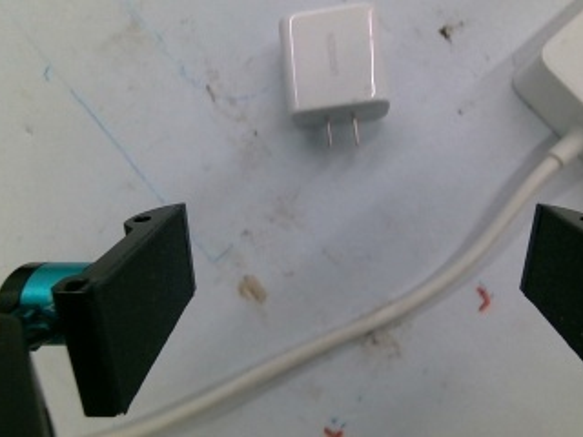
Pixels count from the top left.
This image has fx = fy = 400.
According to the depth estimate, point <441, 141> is 194 mm from the camera.
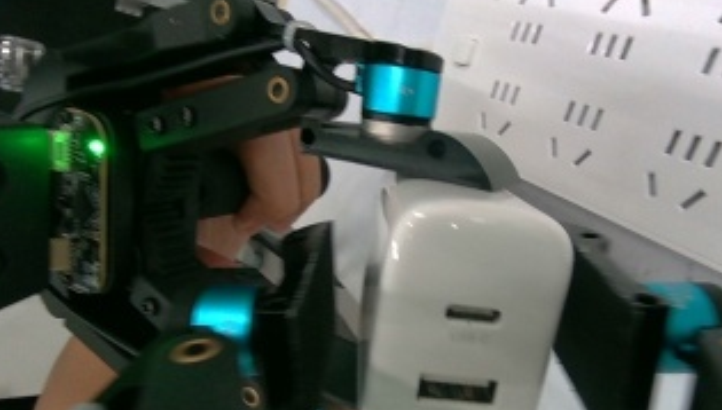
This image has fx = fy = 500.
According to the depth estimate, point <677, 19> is 155 mm from the camera.
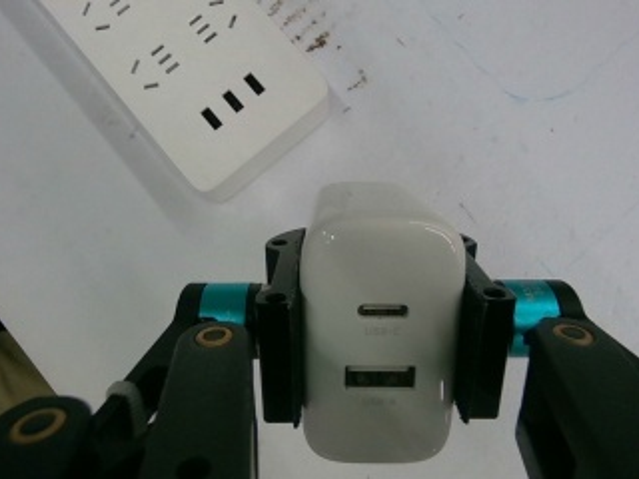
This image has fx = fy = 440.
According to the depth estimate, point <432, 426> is 86 mm from the camera.
